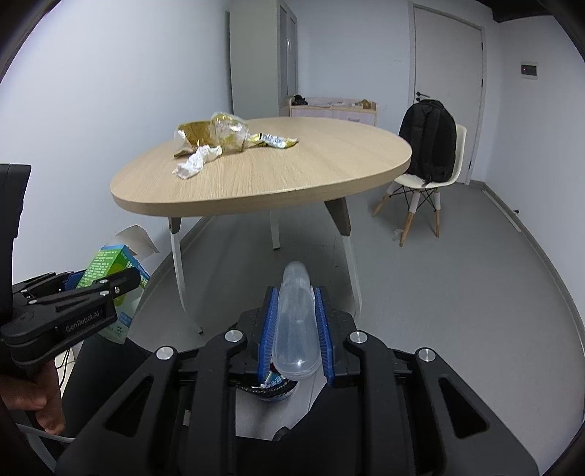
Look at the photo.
Q: I need to know which is nearer the camera, the spot at (226, 89) or the spot at (148, 320).
A: The spot at (148, 320).
Q: I need to know which is nearer the camera, the spot at (174, 372) or the spot at (208, 79).
A: The spot at (174, 372).
Q: I need to know which is nearer the camera, the spot at (181, 324) or the spot at (171, 292).
A: The spot at (181, 324).
